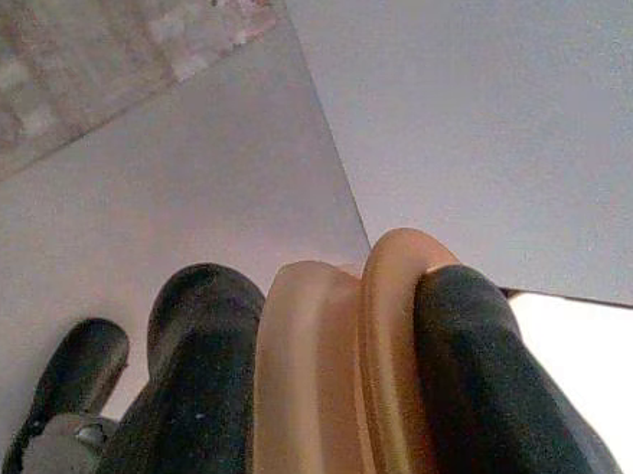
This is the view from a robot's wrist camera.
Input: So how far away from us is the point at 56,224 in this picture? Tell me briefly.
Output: The point at 56,224 sits about 59.0cm away.
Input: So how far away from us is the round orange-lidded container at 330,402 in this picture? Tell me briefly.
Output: The round orange-lidded container at 330,402 sits about 7.2cm away.
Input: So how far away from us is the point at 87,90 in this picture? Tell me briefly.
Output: The point at 87,90 sits about 59.5cm away.
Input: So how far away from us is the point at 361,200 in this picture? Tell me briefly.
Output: The point at 361,200 sits about 67.0cm away.
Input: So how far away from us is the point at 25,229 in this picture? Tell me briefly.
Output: The point at 25,229 sits about 58.2cm away.
